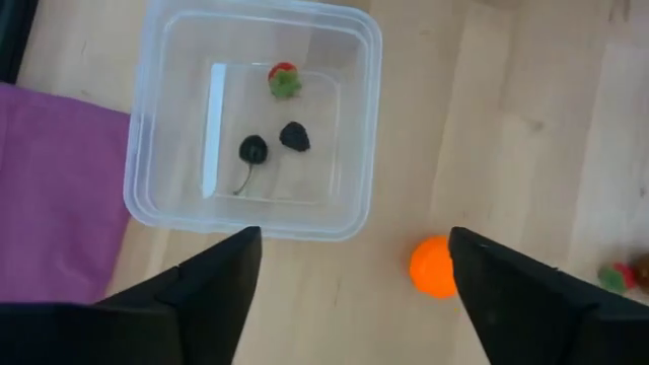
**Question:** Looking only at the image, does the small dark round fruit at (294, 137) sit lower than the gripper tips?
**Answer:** no

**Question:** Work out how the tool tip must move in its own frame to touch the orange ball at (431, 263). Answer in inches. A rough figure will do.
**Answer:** right 3, down 4, forward 6

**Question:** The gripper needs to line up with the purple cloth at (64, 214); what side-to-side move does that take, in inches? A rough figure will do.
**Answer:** left 9

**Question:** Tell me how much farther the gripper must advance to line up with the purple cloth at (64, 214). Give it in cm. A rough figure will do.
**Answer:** 15

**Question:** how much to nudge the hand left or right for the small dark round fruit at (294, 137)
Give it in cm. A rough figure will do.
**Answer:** left 4

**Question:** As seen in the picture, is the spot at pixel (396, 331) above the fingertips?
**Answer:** no

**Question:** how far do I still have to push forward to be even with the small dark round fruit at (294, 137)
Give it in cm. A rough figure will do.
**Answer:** 18

